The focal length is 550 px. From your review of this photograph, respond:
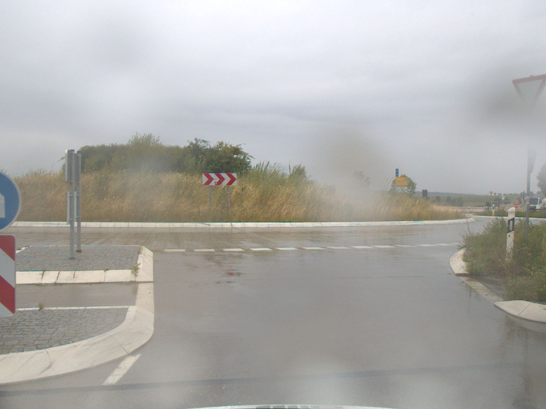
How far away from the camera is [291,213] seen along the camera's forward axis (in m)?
23.9

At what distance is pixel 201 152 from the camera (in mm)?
41149

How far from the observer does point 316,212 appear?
82.7 ft

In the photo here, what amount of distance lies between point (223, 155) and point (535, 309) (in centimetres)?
3372

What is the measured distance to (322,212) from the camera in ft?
84.1

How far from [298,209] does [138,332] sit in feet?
61.3

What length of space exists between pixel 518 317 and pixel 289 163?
3802cm

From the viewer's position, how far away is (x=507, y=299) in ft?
27.0

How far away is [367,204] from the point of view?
28776 millimetres

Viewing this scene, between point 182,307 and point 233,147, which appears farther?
point 233,147

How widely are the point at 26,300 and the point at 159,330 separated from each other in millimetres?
1318

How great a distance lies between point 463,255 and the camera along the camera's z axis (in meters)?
12.3

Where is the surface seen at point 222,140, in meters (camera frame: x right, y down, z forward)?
(-3.85, -4.63, 42.10)

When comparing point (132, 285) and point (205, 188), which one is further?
point (205, 188)

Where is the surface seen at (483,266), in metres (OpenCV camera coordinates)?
(4.05, 1.13, 10.62)

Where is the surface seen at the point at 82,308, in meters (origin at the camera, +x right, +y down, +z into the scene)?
(-2.26, 1.18, 6.55)

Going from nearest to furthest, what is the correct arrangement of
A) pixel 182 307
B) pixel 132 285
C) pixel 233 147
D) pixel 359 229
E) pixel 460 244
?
1. pixel 182 307
2. pixel 132 285
3. pixel 460 244
4. pixel 359 229
5. pixel 233 147

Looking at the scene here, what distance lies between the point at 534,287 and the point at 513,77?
529 cm

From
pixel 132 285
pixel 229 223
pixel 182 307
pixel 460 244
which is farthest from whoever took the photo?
pixel 229 223

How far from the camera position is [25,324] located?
5266 mm

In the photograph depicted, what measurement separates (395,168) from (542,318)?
59.5 m

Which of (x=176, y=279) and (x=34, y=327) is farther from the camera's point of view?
(x=176, y=279)

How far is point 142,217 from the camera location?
2235cm
